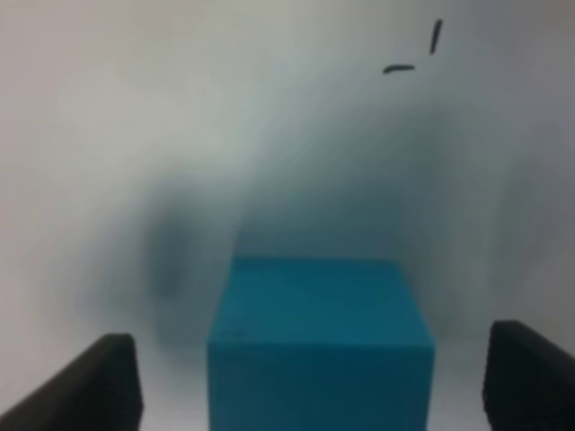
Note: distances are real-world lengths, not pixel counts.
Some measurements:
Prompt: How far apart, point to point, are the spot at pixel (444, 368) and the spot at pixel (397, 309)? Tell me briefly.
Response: I'd say 4.3cm.

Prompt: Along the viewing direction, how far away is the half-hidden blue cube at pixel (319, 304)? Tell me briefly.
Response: The half-hidden blue cube at pixel (319, 304) sits about 11.2cm away.

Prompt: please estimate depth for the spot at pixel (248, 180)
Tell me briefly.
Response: 13.1cm, roughly.

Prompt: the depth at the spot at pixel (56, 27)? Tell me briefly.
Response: Roughly 12.1cm from the viewpoint.

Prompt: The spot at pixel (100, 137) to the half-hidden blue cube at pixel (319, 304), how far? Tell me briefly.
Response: Estimated: 6.4cm.

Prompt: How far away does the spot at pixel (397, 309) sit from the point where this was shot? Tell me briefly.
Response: Close to 11.2cm.

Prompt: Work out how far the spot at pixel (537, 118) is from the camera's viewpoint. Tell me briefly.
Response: I'd estimate 12.7cm.

